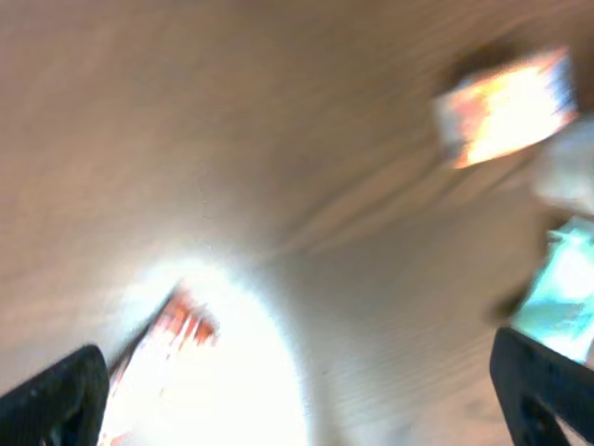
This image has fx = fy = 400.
Between the point at (444, 36) and the point at (453, 346), the lens is nearest to the point at (444, 36).
Along the camera's viewing axis, the point at (498, 424) is thirty-seven centimetres out.
The camera sees the point at (530, 305) at a depth of thirty-four centimetres.
Going straight from the point at (453, 346) to the point at (578, 394) covers thirty centimetres.
